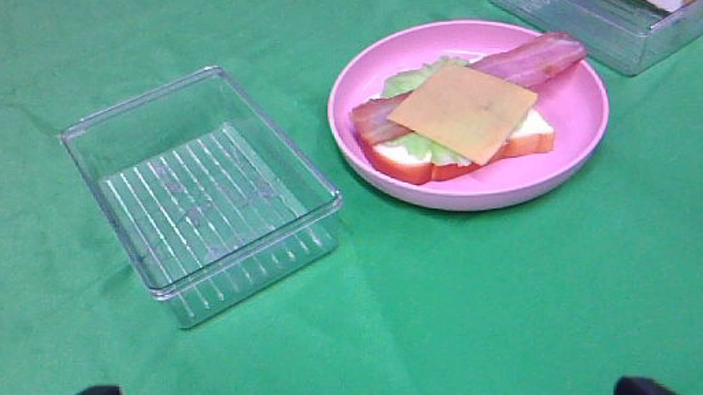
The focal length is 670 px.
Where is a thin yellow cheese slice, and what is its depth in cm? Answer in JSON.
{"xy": [465, 109], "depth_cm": 51.3}
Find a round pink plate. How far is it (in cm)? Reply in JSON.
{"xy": [574, 102], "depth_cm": 53.3}
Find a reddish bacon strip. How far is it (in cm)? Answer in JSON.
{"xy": [537, 61], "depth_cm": 53.9}
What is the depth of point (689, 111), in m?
0.54
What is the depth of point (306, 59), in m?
0.62
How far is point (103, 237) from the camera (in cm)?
49.5
